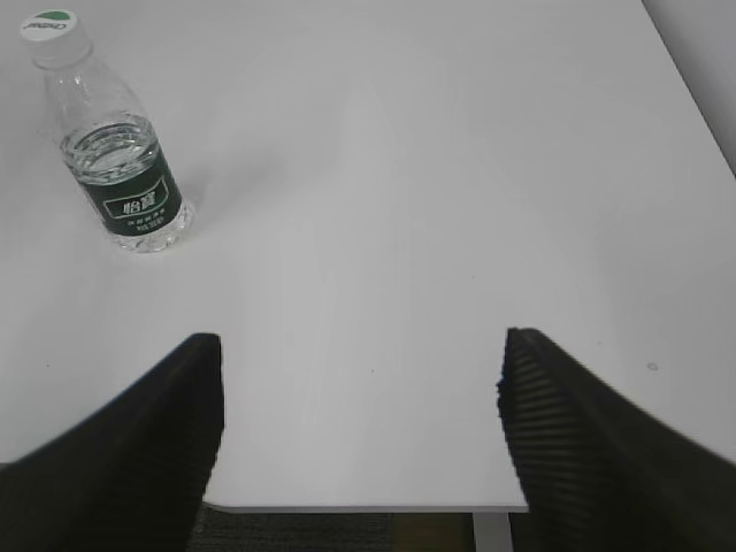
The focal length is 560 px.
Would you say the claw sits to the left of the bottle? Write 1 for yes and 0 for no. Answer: 0
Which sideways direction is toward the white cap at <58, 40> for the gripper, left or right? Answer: left
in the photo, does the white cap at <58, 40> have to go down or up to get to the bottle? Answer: down
